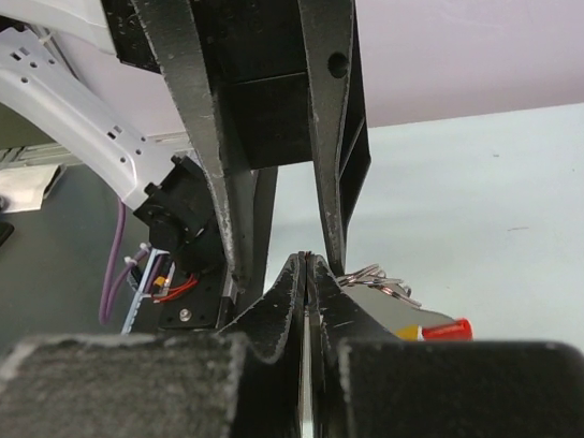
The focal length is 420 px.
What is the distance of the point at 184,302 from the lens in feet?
1.690

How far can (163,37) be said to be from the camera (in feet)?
0.520

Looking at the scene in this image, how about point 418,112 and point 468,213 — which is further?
point 418,112

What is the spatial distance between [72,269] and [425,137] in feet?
1.836

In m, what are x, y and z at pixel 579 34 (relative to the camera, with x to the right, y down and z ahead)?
(0.430, -0.276, 0.600)

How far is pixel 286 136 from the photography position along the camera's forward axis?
208 mm

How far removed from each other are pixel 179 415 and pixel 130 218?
2.214 ft

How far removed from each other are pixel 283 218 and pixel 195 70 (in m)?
0.438

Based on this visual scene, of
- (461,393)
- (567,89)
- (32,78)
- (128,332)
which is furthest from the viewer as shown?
(567,89)

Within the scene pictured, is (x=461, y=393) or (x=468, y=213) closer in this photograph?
(x=461, y=393)

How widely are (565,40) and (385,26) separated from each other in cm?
27.4

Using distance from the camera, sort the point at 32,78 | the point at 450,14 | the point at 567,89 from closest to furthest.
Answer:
the point at 32,78
the point at 450,14
the point at 567,89

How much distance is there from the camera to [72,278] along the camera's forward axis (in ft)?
1.951

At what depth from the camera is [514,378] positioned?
3.2 centimetres

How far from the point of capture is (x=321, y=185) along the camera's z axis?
0.531 feet

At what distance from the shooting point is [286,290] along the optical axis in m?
0.107

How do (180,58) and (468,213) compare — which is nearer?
(180,58)

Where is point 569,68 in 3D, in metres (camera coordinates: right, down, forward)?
(0.440, -0.239, 0.637)

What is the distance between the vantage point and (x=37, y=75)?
15.67 inches

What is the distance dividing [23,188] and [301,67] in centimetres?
74.7

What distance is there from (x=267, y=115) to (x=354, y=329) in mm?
138

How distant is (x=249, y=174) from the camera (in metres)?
0.213

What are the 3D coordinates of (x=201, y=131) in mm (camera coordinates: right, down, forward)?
(-35, -34, 166)
